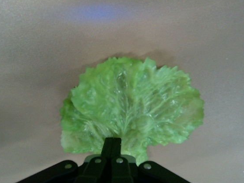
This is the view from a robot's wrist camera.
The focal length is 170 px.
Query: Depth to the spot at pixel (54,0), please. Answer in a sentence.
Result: Measured from the camera, the spot at pixel (54,0) is 10.1 cm away.
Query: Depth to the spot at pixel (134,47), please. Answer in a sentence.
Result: Measured from the camera, the spot at pixel (134,47) is 12.2 cm away.
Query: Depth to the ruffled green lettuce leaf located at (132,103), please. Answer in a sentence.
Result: Measured from the camera, the ruffled green lettuce leaf located at (132,103) is 13.4 cm away.
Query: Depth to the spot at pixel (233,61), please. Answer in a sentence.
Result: Measured from the camera, the spot at pixel (233,61) is 13.5 cm away.
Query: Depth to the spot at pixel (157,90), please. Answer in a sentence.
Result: Measured from the camera, the spot at pixel (157,90) is 13.5 cm away.
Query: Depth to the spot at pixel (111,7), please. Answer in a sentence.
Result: Measured from the camera, the spot at pixel (111,7) is 10.5 cm away.
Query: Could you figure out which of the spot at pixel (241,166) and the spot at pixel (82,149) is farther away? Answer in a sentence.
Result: Of the spot at pixel (241,166) and the spot at pixel (82,149), the one sitting further away is the spot at pixel (241,166).
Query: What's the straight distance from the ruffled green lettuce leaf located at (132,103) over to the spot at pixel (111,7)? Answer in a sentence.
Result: Taking depth into account, the ruffled green lettuce leaf located at (132,103) and the spot at pixel (111,7) are 7.1 cm apart.
